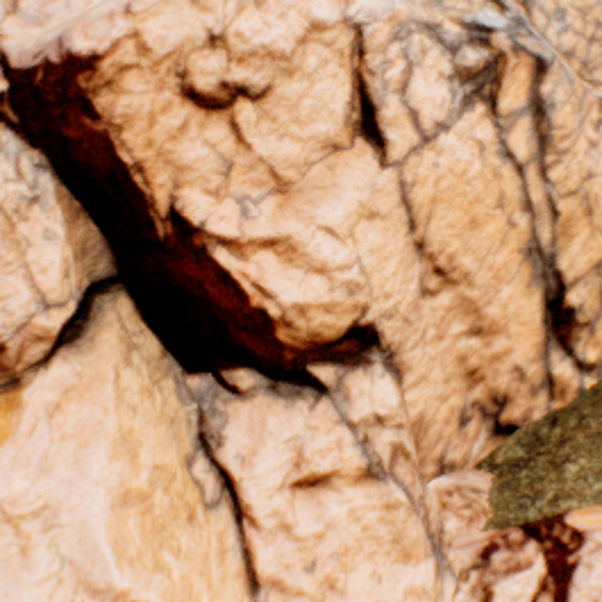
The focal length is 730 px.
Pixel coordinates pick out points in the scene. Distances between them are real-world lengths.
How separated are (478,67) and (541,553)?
11498 mm

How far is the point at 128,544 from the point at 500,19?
14.6m

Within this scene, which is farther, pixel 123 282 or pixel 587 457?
pixel 587 457

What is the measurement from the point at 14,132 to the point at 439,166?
9653 mm

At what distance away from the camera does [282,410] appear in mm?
16941

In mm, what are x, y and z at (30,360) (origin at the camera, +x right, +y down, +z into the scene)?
(-5483, 1103, 14899)

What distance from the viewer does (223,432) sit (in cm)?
1732

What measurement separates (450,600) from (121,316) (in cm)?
972

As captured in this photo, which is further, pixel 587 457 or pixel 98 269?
pixel 587 457

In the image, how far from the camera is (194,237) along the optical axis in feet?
50.6

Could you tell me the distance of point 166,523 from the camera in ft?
50.8

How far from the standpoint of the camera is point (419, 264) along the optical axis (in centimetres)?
1737

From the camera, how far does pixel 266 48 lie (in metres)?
15.1

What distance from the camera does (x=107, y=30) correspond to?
44.7 feet

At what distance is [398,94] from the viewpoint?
1649 cm

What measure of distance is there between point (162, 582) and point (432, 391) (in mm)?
8114

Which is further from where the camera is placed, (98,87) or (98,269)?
(98,269)

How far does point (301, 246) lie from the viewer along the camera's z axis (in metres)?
15.5

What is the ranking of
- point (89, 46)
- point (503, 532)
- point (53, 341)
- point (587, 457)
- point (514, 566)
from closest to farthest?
point (89, 46)
point (53, 341)
point (514, 566)
point (503, 532)
point (587, 457)

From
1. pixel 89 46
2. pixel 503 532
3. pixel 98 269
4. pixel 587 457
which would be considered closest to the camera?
pixel 89 46

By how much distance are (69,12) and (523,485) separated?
1760 cm

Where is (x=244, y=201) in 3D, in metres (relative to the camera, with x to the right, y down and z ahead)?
(-1.24, -2.21, 15.44)

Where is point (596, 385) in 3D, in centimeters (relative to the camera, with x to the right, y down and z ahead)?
(923, 246, 2368)
